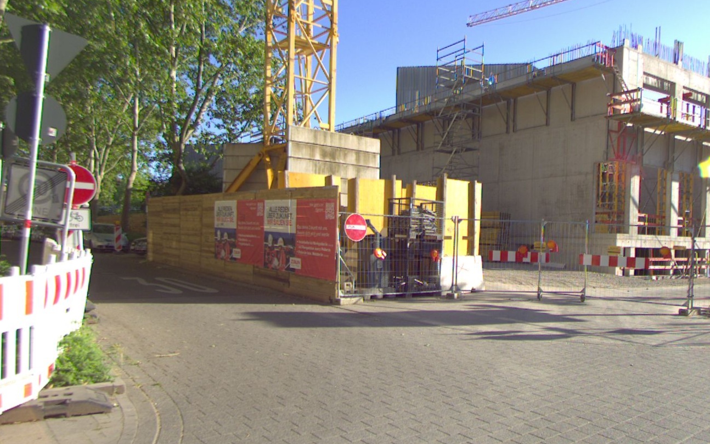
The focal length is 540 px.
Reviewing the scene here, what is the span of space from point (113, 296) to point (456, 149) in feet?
85.2

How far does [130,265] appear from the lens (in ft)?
65.0

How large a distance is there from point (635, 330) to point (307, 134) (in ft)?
40.5

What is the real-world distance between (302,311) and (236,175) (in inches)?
494

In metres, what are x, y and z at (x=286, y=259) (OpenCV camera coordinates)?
(-1.71, 0.91, 13.64)

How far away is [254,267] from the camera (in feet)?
49.4

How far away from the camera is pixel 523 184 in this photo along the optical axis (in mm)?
32125

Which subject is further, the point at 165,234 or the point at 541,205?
the point at 541,205

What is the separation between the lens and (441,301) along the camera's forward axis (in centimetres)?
1226

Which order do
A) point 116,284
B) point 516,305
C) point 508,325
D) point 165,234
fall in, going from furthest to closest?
point 165,234 → point 116,284 → point 516,305 → point 508,325

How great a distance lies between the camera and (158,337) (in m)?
7.34

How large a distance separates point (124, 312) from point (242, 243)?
6.61 m

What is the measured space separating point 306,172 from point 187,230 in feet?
20.1

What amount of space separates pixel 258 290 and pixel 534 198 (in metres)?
22.3

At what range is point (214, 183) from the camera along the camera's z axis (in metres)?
30.1

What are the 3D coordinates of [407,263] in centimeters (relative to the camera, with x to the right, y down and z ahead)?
(140, 106, 1445)

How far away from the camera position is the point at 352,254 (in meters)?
14.8

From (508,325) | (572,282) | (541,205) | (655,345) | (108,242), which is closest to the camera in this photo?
(655,345)

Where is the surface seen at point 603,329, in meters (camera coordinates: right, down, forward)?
(4.23, 1.76, 8.97)

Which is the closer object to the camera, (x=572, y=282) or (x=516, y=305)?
(x=516, y=305)

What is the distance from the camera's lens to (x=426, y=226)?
13535 millimetres

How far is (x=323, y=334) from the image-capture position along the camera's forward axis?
7921mm

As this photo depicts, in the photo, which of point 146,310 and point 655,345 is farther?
point 146,310
